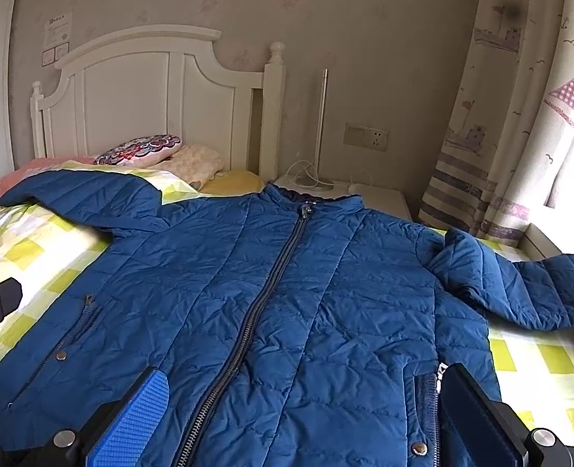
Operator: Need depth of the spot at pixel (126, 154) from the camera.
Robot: Roughly 111.7cm from the viewpoint.
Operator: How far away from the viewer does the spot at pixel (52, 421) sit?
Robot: I'd estimate 17.9cm.
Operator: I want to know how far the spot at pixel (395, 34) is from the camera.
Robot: 109.0cm, roughly.
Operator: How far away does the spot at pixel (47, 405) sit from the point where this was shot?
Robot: It's roughly 19.3cm from the lens.
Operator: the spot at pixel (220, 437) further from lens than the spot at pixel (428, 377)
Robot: Nope
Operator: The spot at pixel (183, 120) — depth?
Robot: 140.4cm from the camera.
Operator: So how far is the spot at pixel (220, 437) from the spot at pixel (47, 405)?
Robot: Roughly 16.3cm.
